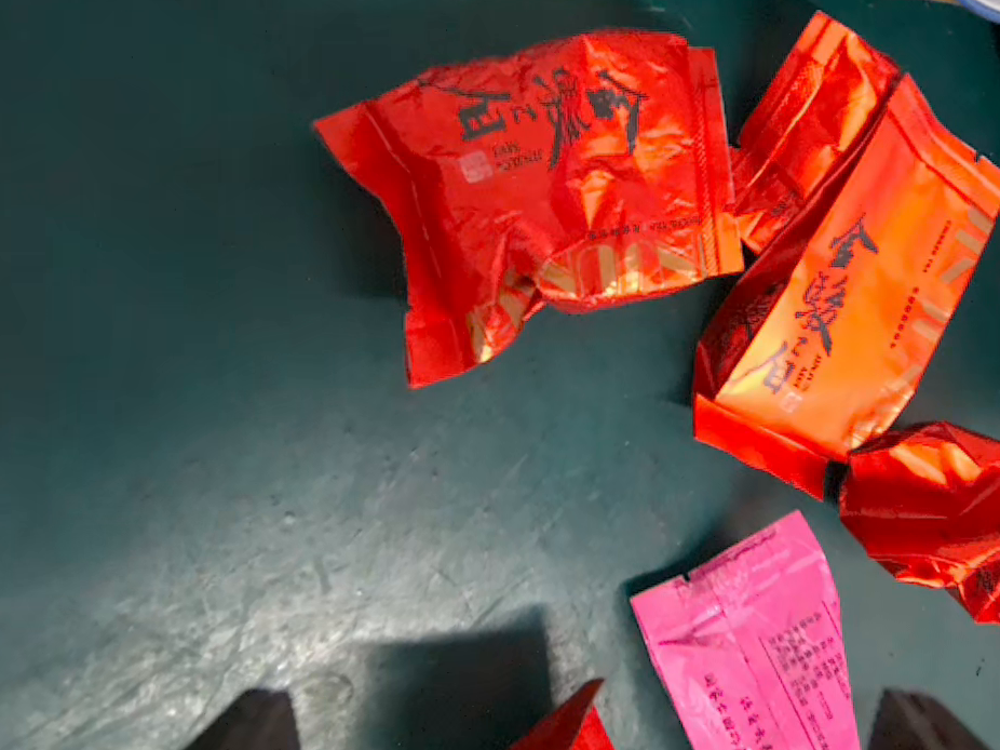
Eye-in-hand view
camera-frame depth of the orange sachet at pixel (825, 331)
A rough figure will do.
19 centimetres

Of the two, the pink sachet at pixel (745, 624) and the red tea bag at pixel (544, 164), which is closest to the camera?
the red tea bag

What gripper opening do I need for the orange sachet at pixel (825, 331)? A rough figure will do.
5 centimetres

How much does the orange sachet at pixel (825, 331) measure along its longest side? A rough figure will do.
10 centimetres

